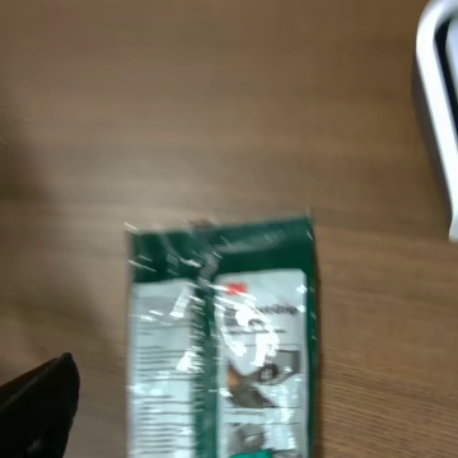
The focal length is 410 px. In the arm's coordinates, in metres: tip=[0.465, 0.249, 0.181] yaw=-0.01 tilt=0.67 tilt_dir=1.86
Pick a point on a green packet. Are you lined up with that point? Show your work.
Green packet: pixel (223, 350)
Spot straight below the gripper: (341, 338)
Error right in the picture ≈ -0.077 m
Error up in the picture ≈ -0.009 m
Picture right, in the arm's axes = (cos(yaw), sin(yaw)) = (cos(-0.01), sin(-0.01)) = (1.000, -0.010)
Picture up, in the arm's axes = (-sin(yaw), cos(yaw)) = (0.010, 1.000)
Move = error right × picture right + error up × picture up = -0.077 × (1.000, -0.010) + (-0.009) × (0.010, 1.000) = (-0.077, -0.008) m
Target = tip + move = (0.465, 0.249) + (-0.077, -0.008) = (0.388, 0.241) m
Distance to move = √((-0.077)² + (-0.008)²) = 0.077 m
Lined up (within 0.02 m)? 0.077 ≥ 0.02, so no
